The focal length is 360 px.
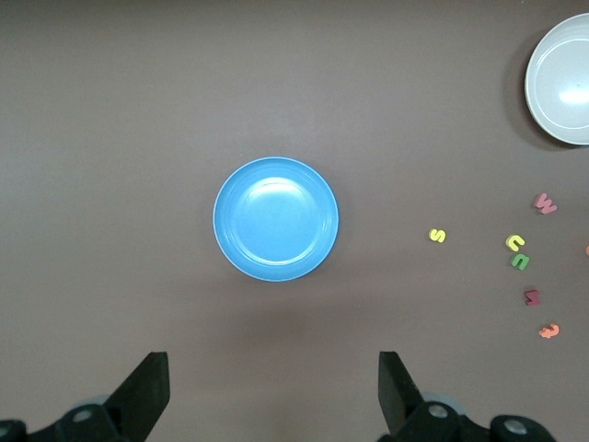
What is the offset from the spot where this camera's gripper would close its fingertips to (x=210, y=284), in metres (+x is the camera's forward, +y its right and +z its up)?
(0.433, -0.136, -0.038)

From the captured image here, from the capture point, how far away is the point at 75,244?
0.59 metres

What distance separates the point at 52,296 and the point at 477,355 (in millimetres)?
733

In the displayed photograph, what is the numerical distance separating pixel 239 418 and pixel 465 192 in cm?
54.6

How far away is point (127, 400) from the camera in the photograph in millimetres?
114

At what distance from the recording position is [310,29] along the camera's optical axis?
0.56 meters

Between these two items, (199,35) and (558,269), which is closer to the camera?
(199,35)

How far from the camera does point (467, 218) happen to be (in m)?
0.59

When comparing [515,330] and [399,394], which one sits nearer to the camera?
[399,394]

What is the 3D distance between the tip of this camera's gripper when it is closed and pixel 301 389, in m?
0.51

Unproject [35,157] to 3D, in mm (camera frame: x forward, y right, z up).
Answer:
(573, -425, 109)

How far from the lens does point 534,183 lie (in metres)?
0.59

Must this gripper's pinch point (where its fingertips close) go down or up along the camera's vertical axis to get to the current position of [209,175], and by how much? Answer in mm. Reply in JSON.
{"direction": "up", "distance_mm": 143}

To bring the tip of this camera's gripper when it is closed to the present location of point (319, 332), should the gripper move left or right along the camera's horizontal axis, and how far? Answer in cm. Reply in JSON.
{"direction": "right", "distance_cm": 4.9}

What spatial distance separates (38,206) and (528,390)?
0.90 meters

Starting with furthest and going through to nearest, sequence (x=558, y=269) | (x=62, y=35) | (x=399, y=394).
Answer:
(x=558, y=269) > (x=62, y=35) > (x=399, y=394)

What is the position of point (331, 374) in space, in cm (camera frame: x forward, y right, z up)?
(61.5, 5.9, -25.8)

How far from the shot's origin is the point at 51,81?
0.56 meters

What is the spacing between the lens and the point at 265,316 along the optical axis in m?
0.60

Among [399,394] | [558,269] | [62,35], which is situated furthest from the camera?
[558,269]

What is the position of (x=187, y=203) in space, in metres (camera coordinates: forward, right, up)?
(0.584, -0.180, 0.036)

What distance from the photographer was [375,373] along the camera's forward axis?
2.020 feet

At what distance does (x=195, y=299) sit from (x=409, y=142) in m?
0.44

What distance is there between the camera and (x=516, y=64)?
0.57 metres

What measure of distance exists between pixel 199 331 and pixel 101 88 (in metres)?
0.42

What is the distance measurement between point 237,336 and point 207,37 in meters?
0.49
